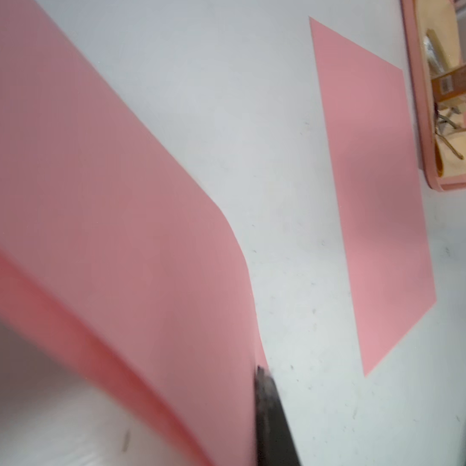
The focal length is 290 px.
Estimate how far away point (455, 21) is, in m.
0.555
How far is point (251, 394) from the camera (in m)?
0.088
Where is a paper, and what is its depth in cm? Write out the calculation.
Position in the image: (362, 84)
Opposite edges: (357, 45), (401, 337)
Apparent span = √((401 - 357)² + (337 - 45)²) = 295 px
True span ≈ 29.5 cm
Distance = focal length · true span / apparent span = 290 · 29.5 / 295 = 29.0 cm
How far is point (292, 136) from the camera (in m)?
0.217
